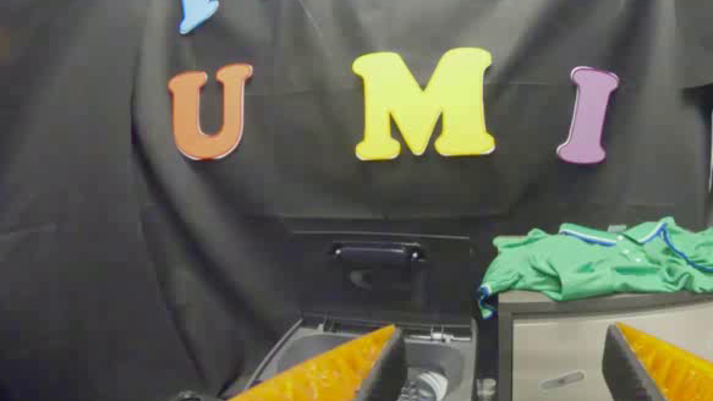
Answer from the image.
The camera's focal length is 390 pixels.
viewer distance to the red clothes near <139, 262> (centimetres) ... Not in view
